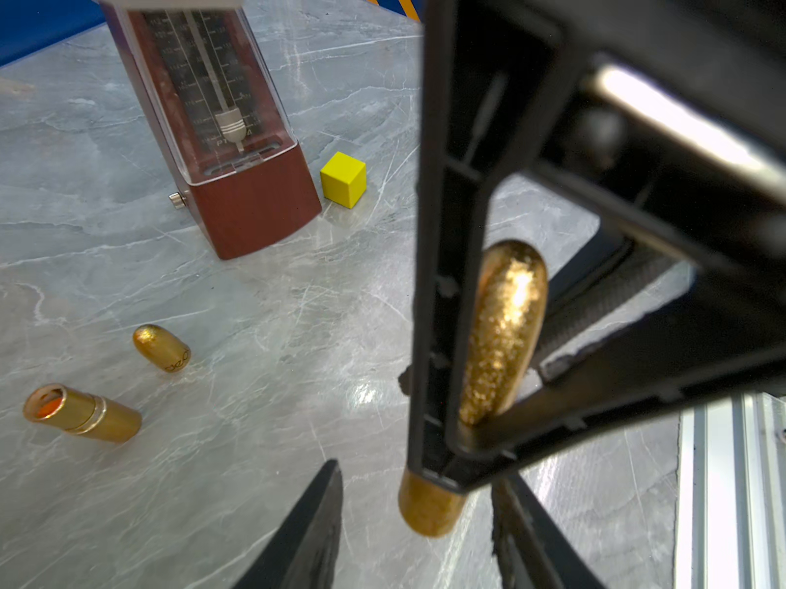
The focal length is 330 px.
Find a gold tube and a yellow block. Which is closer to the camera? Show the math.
Gold tube: at (159, 346), depth ≈ 20.0 cm
Yellow block: at (346, 170), depth ≈ 28.8 cm
Depths: 20.0 < 28.8
Closer to the camera: gold tube
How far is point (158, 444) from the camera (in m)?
0.20
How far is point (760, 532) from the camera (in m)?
0.22
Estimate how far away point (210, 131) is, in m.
0.21
